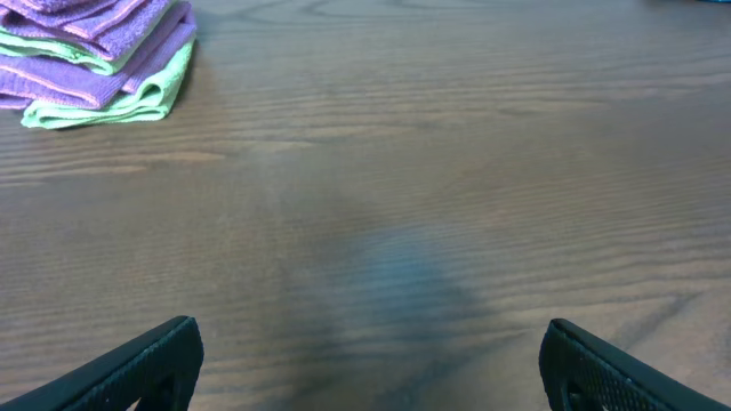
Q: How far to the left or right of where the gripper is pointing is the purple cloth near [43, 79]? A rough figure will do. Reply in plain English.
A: It's 26 cm left.
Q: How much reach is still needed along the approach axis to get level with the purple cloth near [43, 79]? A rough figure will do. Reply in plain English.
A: About 24 cm.
